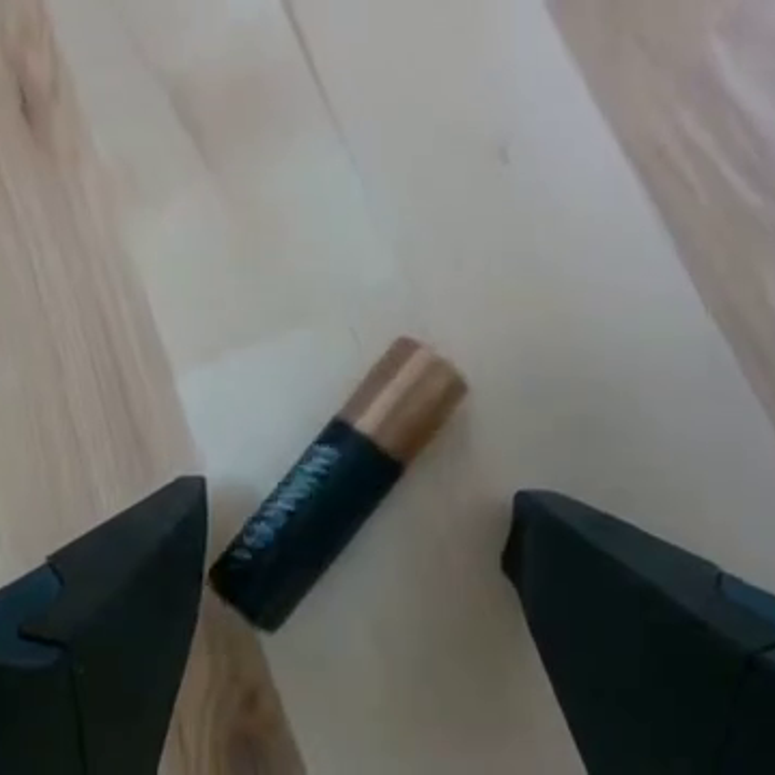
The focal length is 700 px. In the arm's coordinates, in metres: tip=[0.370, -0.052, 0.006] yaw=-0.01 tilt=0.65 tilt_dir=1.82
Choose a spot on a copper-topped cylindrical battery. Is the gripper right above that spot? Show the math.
Copper-topped cylindrical battery: at (306, 519)
Going straight down, the gripper lands at: (366, 515)
Gap right in the picture ≈ -0.007 m
Gap up in the picture ≈ -0.001 m
Picture right, in the arm's axes = (cos(yaw), sin(yaw)) = (cos(-0.01), sin(-0.01)) = (1.000, -0.010)
Picture up, in the arm's axes = (-sin(yaw), cos(yaw)) = (0.010, 1.000)
Move = gap right × picture right + gap up × picture up = -0.007 × (1.000, -0.010) + (-0.001) × (0.010, 1.000) = (-0.007, -0.001) m
Goal = tip + move = (0.370, -0.052) + (-0.007, -0.001) = (0.363, -0.053) m
Length of the move = √((-0.007)² + (-0.001)²) = 0.007 m
Lined up (within 0.02 m)? 0.007 < 0.02, so yes
